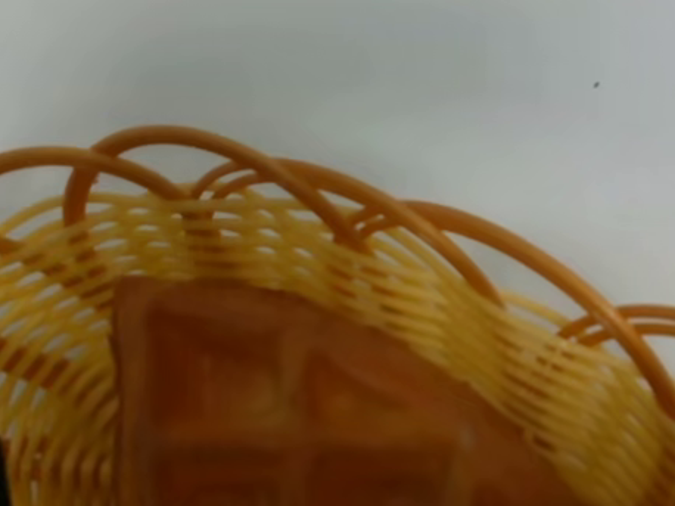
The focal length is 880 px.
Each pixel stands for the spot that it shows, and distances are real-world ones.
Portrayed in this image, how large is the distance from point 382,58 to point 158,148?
0.172 ft

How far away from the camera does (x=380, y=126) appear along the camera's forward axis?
190mm

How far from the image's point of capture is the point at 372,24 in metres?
0.197

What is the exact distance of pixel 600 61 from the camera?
18.8 cm

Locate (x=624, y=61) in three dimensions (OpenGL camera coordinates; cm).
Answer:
(5.9, 4.0, -18.7)

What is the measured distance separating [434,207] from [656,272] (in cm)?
4.5

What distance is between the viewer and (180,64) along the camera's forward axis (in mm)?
201

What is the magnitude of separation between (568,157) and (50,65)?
0.117 metres

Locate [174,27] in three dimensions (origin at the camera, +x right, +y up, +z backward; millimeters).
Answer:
(-37, 51, -204)

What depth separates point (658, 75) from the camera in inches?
7.30

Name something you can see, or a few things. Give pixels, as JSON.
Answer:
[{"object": "bakery", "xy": [307, 471]}]

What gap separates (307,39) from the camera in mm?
199

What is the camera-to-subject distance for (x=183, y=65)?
201 millimetres

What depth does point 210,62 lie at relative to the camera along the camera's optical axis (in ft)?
0.657
